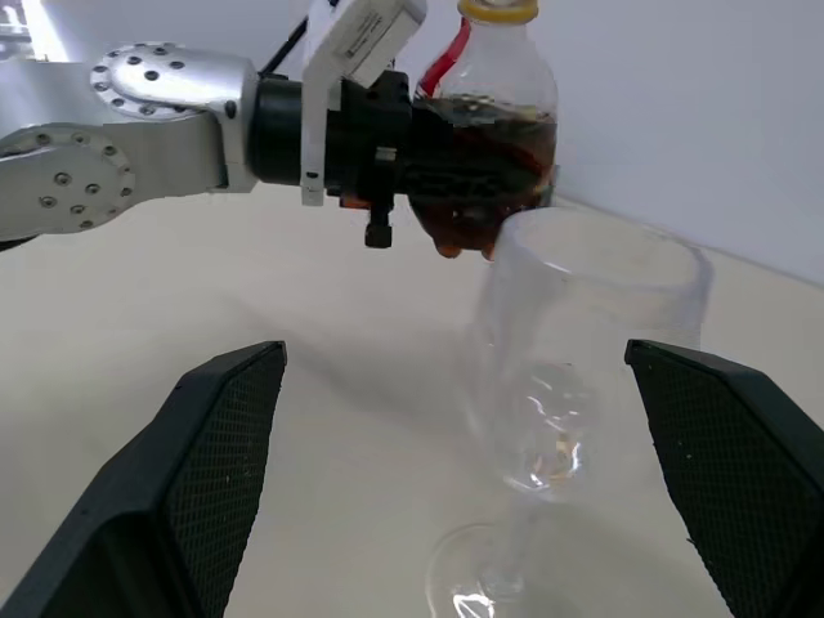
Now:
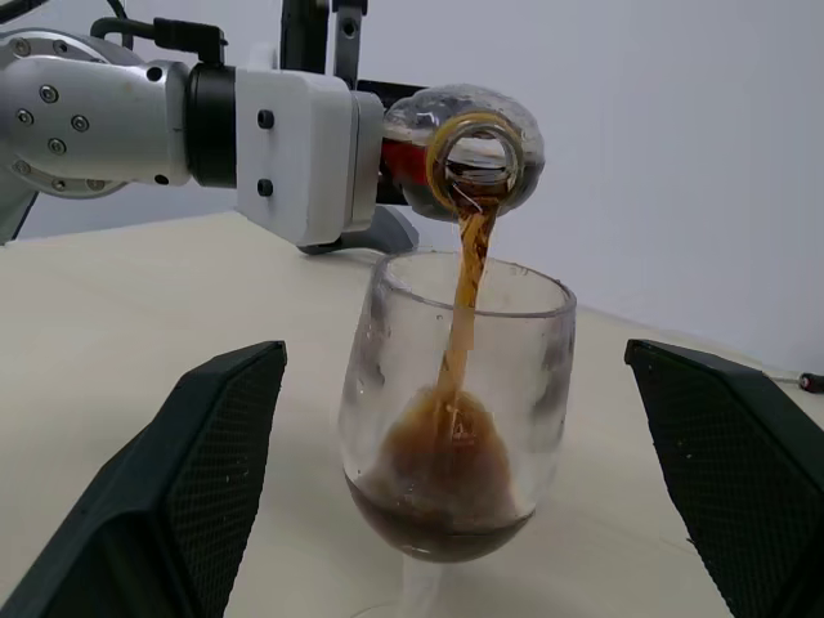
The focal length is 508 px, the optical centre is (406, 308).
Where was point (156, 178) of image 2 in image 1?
moved
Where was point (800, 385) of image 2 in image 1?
out of view
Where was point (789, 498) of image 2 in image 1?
on the gripper
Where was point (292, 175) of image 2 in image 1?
moved
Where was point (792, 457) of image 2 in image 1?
on the gripper
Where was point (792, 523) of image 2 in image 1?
on the gripper
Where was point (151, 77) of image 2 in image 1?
moved
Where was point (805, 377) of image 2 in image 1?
out of view
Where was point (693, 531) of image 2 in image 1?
on the gripper
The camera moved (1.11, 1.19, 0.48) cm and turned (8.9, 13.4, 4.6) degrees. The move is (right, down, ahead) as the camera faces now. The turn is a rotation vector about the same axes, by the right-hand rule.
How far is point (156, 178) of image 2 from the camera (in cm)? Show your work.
In image 1: it moved, so can't triangulate
Depth: about 20.5 cm
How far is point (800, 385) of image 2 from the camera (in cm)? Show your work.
In image 1: out of view, so can't triangulate
Depth: about 55.9 cm
